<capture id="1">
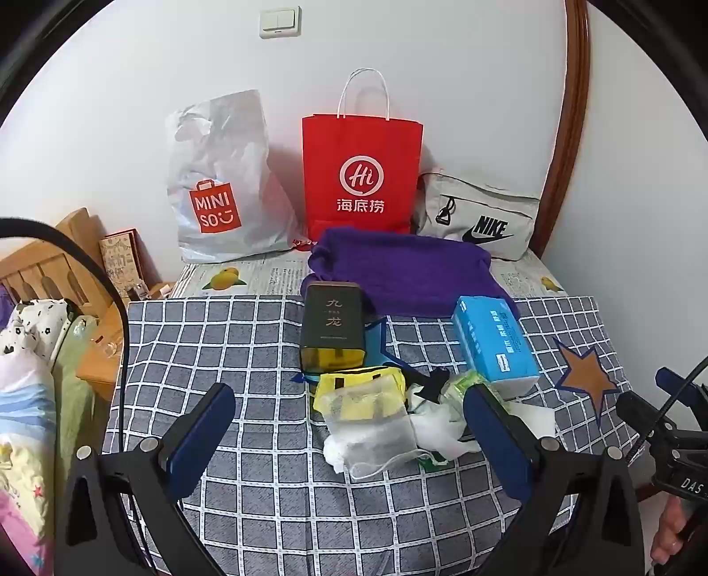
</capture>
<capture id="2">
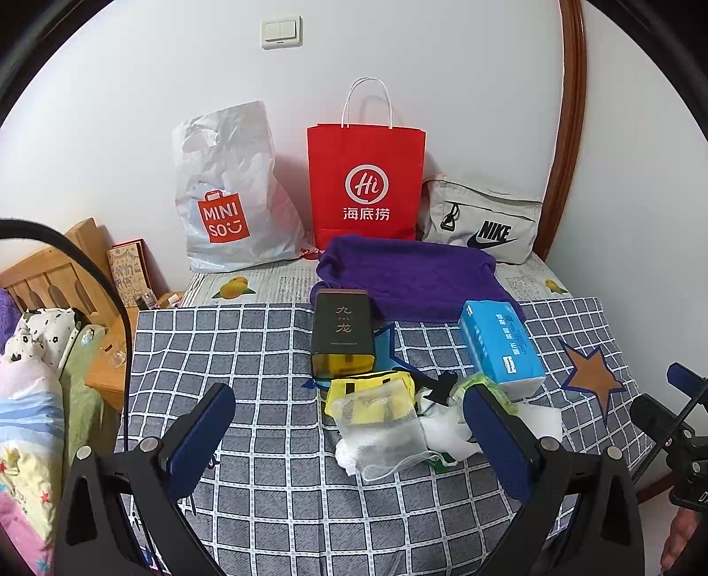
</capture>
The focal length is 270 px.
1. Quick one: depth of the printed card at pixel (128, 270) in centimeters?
63.9 cm.
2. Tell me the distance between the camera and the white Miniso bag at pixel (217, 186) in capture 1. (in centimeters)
39.4 cm.
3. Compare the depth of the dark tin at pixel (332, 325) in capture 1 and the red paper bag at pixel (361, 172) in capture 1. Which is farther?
The red paper bag.
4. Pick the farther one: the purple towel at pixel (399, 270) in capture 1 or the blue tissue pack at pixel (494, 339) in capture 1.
The purple towel.
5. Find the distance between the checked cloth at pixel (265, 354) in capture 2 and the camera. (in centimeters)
37.3 cm.
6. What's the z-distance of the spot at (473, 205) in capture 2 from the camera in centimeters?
55.4 cm.
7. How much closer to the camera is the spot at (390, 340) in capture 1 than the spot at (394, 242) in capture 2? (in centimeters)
18.5 cm.
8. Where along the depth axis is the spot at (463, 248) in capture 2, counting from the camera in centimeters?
57.8 cm.
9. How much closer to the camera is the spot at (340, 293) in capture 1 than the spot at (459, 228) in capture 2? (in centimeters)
19.2 cm.
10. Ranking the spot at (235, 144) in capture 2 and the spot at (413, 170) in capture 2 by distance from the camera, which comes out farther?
The spot at (413, 170) in capture 2.
